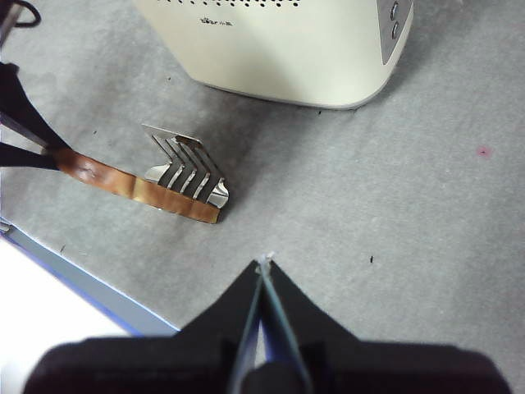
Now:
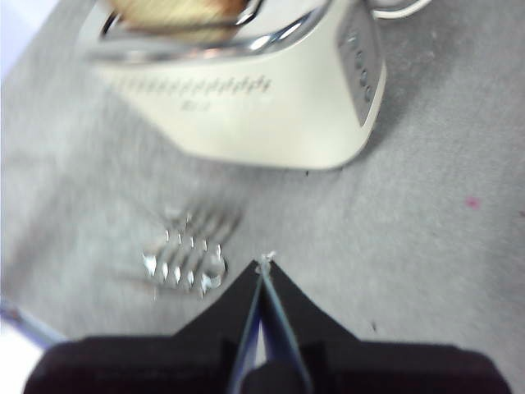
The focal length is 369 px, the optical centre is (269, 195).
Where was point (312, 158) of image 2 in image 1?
[328, 93]
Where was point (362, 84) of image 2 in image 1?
[391, 18]
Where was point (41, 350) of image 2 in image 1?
[34, 265]
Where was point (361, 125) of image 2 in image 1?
[384, 62]
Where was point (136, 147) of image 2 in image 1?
[142, 73]
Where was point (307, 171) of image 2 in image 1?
[320, 111]
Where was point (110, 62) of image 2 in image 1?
out of view
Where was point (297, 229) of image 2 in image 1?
[304, 166]
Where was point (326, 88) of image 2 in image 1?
[359, 10]
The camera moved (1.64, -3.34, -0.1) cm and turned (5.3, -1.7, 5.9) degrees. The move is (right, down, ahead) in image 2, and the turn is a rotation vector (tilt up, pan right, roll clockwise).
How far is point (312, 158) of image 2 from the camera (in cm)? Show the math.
In image 1: (328, 93)
Lens distortion: small
With the camera's turn undone = (328, 93) rotated by (-5.3, 1.7, -5.9) degrees = (329, 123)
Shift in y = 123 - 158 = -35 px
Pixels from centre = 123 - 195 = -72 px
Depth = (focal length * move down - pixels from centre * move ahead) / shift = (369 * (-3.34) - (-72) * (-0.1)) / (-35) = (-1232.46 - 7.2) / (-35) = -1239.66 / (-35) = 35.4 cm
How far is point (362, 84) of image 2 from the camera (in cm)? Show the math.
In image 1: (391, 18)
Lens distortion: small
With the camera's turn undone = (391, 18) rotated by (-5.3, 1.7, -5.9) degrees = (381, 45)
Shift in y = 45 - 84 = -39 px
Pixels from centre = 45 - 195 = -150 px
Depth = (focal length * move down - pixels from centre * move ahead) / shift = (369 * (-3.34) - (-150) * (-0.1)) / (-39) = (-1232.46 - 15) / (-39) = -1247.46 / (-39) = 32.0 cm
